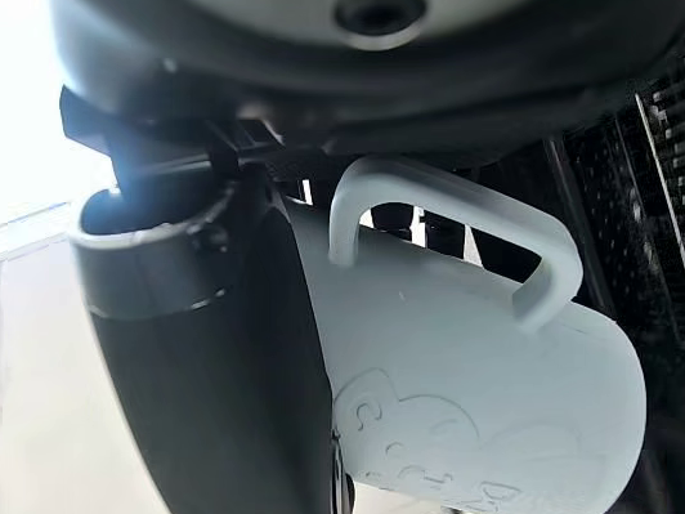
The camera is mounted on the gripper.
Am I right that the surface at 623,182 is closer to the camera than the surface at 296,339, or not?
(a) No
(b) Yes
Answer: (a) No
So how far away from us is the surface at 277,141 in this picture?
(a) 0.31 meters
(b) 0.06 meters
(c) 0.10 meters
(d) 0.18 meters
Answer: (b) 0.06 meters
Nearer to camera: the surface at 289,388, or the surface at 556,405?
(a) the surface at 556,405
(b) the surface at 289,388
Answer: (b) the surface at 289,388
What's the distance from my viewpoint to the surface at 462,217?
(a) 0.08 meters
(b) 0.17 meters
(c) 0.02 meters
(d) 0.04 meters
Answer: (a) 0.08 meters
Need depth of the surface at 544,226 from the camera.
(a) 0.09 meters
(b) 0.05 meters
Answer: (a) 0.09 meters
